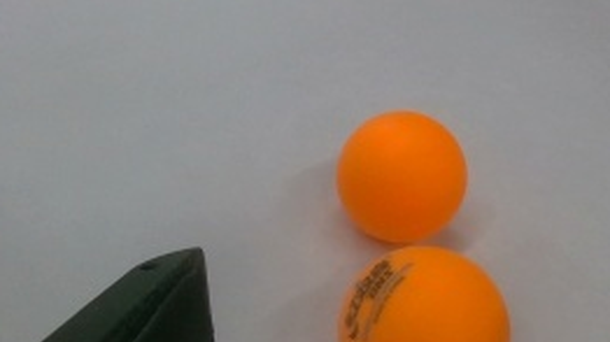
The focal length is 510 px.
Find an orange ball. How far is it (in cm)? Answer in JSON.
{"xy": [424, 315], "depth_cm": 10.3}
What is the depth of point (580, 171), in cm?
20.1
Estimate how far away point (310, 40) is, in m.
0.240
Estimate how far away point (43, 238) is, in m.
0.148
